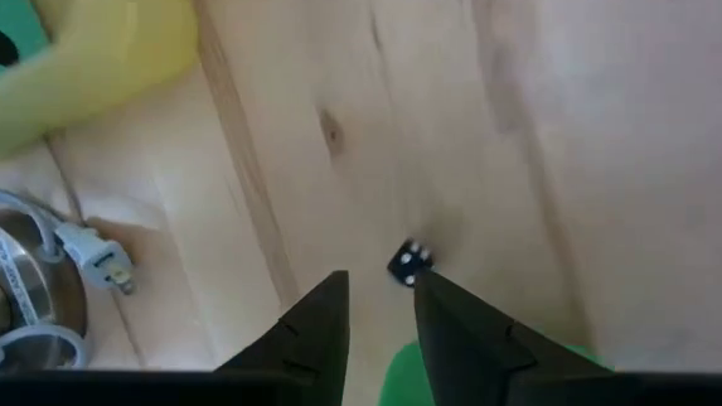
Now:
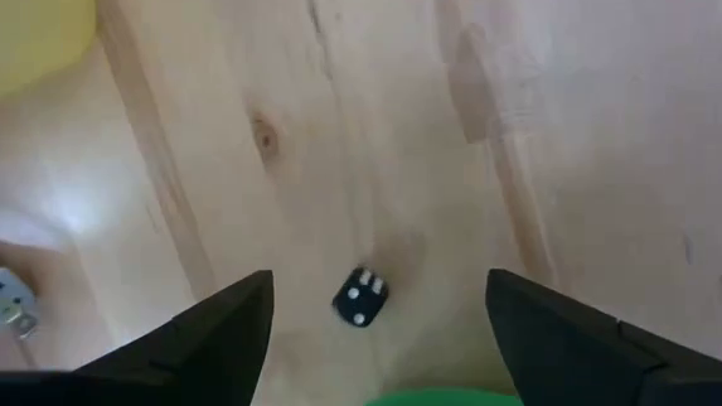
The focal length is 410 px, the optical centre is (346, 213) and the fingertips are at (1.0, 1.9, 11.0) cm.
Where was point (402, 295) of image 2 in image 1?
[445, 261]
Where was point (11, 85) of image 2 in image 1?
[131, 90]
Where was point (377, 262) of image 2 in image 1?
[424, 235]
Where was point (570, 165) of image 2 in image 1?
[583, 154]
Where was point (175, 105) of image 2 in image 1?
[258, 107]
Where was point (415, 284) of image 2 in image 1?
[456, 252]
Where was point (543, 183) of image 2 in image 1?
[561, 168]
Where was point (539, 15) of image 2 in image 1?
[561, 29]
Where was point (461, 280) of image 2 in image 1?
[494, 249]
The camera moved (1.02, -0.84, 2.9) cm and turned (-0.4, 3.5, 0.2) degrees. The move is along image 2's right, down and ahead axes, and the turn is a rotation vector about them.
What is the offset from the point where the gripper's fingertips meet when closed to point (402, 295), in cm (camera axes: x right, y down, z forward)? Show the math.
Match in image 1: (445, 261)
Lens distortion: small
Corrected for the turn = (445, 261) rotated by (0.4, -3.5, -0.2) degrees = (419, 257)
Parallax in y = 257 - 295 = -38 px
Pixels from centre = 257 - 213 = 44 px
Depth = (focal length * move down - pixels from centre * move ahead) / parallax = (410 * (-0.84) - 44 * 2.9) / (-38) = (-344.4 - 127.6) / (-38) = -472 / (-38) = 12.4 cm
Right of the camera = (x - centre x) * depth / focal length = (402 - 346) * 12.4 / 410 = 1.7 cm
Down from the camera = (y - centre y) * depth / focal length = (295 - 213) * 12.4 / 410 = 2.5 cm
Offset = (right, down, depth) - fingertips = (1.7, 2.5, 12.4) - (1.0, 1.9, 11.0) = (0.7, 0.6, 1.4) cm
Would the fingertips close on that exact spot? maybe
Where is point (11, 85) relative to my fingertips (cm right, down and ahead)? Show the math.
Match in image 1: (131, 90)
Lens distortion: small
Corrected for the turn = (131, 90) rotated by (0.4, -3.5, -0.2) degrees = (97, 83)
Parallax in x = 97 - 11 = 86 px
Pixels from centre = 97 - 346 = -249 px
Depth = (focal length * move right - pixels from centre * move ahead) / parallax = (410 * 1.02 - (-249) * 2.9) / 86 = (418.2 - (-722.1)) / 86 = 1140.3 / 86 = 13.3 cm
Right of the camera = (x - centre x) * depth / focal length = (11 - 346) * 13.3 / 410 = -10.9 cm
Down from the camera = (y - centre y) * depth / focal length = (85 - 213) * 13.3 / 410 = -4.2 cm
Offset = (right, down, depth) - fingertips = (-10.9, -4.2, 13.3) - (1.0, 1.9, 11.0) = (-11.9, -6.1, 2.3) cm
Would the fingertips close on that exact spot? no
